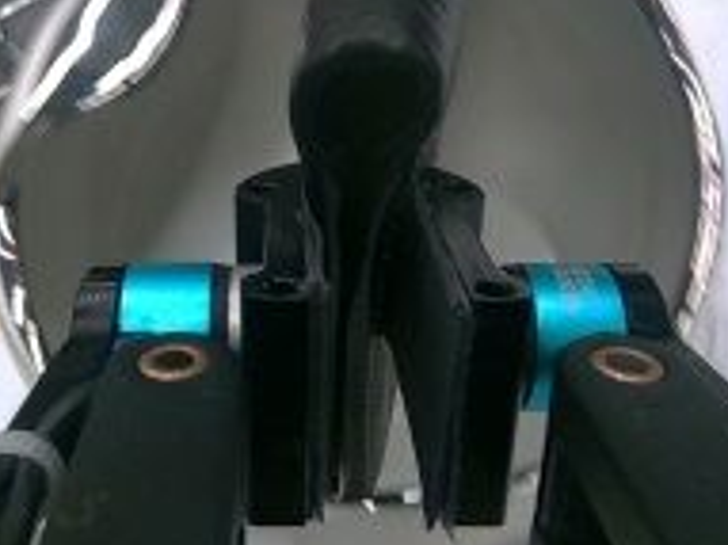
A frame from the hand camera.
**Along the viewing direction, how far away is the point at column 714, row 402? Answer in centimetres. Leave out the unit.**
7.2

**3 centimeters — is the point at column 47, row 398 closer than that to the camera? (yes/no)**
no

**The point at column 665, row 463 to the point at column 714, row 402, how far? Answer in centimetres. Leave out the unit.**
1.0

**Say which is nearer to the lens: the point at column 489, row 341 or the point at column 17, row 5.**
point at column 489, row 341

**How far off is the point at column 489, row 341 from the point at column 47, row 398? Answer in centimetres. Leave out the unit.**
4.3

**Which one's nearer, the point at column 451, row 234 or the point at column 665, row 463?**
point at column 665, row 463

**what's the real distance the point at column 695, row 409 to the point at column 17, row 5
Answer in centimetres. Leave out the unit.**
154.9

